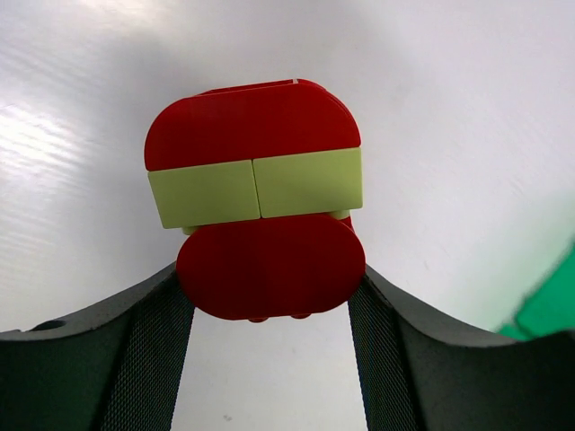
Q: Looking at this photo, what's the depth of pixel column 275, row 277?
[A] 11.6 cm [B] 6.5 cm
A: [A] 11.6 cm
Q: between pixel column 507, row 81 and pixel column 542, row 241 which is further from camera
[A] pixel column 542, row 241 [B] pixel column 507, row 81
A: [A] pixel column 542, row 241
Q: Find the real distance, not the image one, between pixel column 330, row 207 and pixel column 236, row 366.
[A] 22.2 cm [B] 14.9 cm [C] 32.9 cm [D] 10.1 cm
A: [A] 22.2 cm
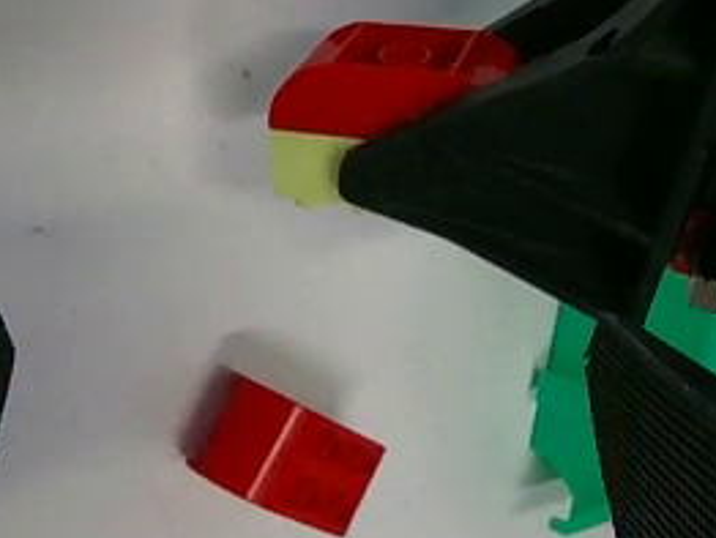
Q: Looking at this photo, what's the depth of pixel column 129, row 279?
[A] 72.3 cm [B] 30.4 cm [C] 46.9 cm [D] 19.7 cm
A: [B] 30.4 cm
Q: between pixel column 219, row 367 and pixel column 556, row 482 which is further from camera
[A] pixel column 219, row 367 [B] pixel column 556, row 482
A: [B] pixel column 556, row 482
Q: Find the real distance, not the image one, between pixel column 556, row 482 and pixel column 608, row 402.
[A] 66.4 cm [B] 19.7 cm [C] 121.9 cm [D] 36.2 cm
A: [D] 36.2 cm
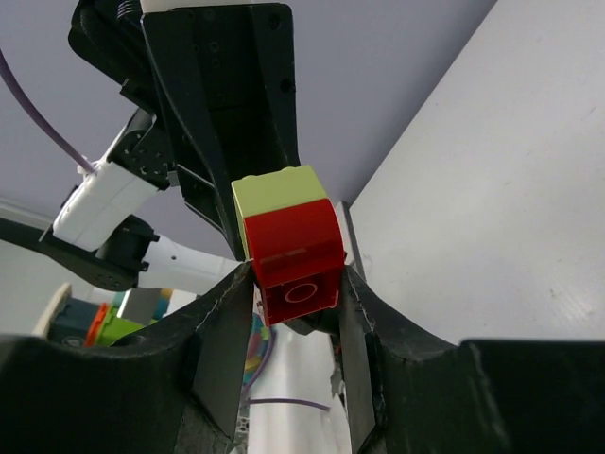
Q: Looking at this photo, what's the depth of pixel column 587, row 28?
[A] 28.0 cm [B] 19.9 cm [C] 55.6 cm [D] 39.5 cm
A: [D] 39.5 cm
Q: between pixel column 550, row 381 and pixel column 151, row 264 which is further from camera
[A] pixel column 151, row 264 [B] pixel column 550, row 381
A: [A] pixel column 151, row 264
Q: Find the real distance, not the image one, between pixel column 194, row 327 and pixel column 452, row 296.
[A] 41.1 cm [B] 25.3 cm
A: [A] 41.1 cm
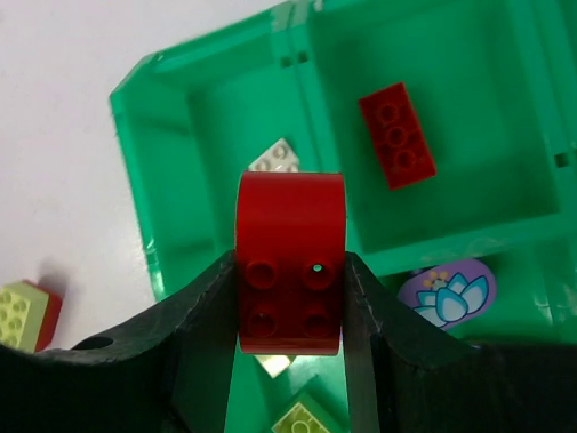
Q: Looking at this photo, what's the depth of pixel column 326, row 207?
[A] 28.3 cm [B] 13.4 cm
A: [B] 13.4 cm
Q: between pixel column 427, row 129 and pixel column 568, row 248 which is further from camera
[A] pixel column 568, row 248 [B] pixel column 427, row 129
A: [B] pixel column 427, row 129
Q: Find the real distance, not the image one, between pixel column 235, row 25 and pixel column 459, row 415.
[A] 29.9 cm [B] 53.1 cm [C] 94.4 cm [D] 16.8 cm
A: [A] 29.9 cm
